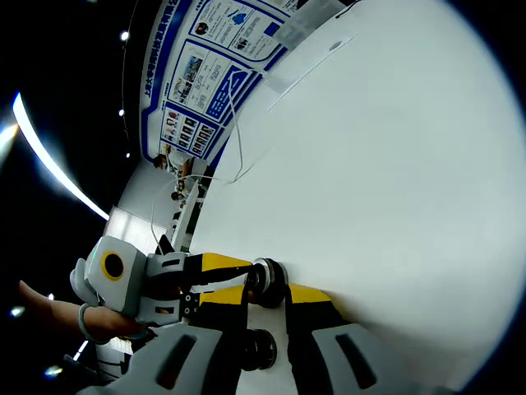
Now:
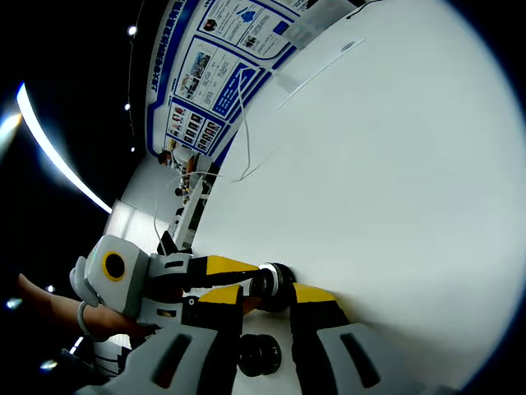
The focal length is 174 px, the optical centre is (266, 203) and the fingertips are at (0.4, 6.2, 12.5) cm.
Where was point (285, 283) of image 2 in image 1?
[277, 277]
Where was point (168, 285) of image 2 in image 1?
[166, 283]
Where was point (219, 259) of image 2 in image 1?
[213, 256]
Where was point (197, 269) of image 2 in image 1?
[193, 266]
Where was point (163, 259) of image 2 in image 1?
[160, 259]
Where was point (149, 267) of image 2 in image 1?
[147, 266]
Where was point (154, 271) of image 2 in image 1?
[151, 271]
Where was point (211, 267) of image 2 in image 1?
[206, 264]
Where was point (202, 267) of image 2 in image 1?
[198, 264]
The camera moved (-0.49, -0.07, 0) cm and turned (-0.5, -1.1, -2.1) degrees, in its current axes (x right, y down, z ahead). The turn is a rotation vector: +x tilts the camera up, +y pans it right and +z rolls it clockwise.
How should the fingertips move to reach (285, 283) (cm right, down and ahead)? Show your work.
In image 1: (277, 277)
Lens distortion: small
Corrected for the turn = (277, 277) rotated by (0.5, 1.1, 2.1) degrees = (278, 276)
Disparity in x = 278 - 285 = -7 px, too small to triangulate
Depth ≈ 12.0 cm
Right of the camera ≈ 1.4 cm
Down from the camera ≈ 6.0 cm
Offset = (right, down, depth) - fingertips = (1.4, 6.0, 12.0) - (0.4, 6.2, 12.5) = (1.0, -0.2, -0.5) cm
Between the fingers? yes
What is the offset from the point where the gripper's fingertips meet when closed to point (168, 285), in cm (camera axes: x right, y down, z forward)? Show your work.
In image 1: (166, 283)
Lens distortion: too large to triangulate
Depth ≈ 14.4 cm
Right of the camera ≈ -10.0 cm
Down from the camera ≈ 8.4 cm
Offset = (right, down, depth) - fingertips = (-10.0, 8.4, 14.4) - (0.4, 6.2, 12.5) = (-10.4, 2.2, 1.9) cm
Between the fingers? no
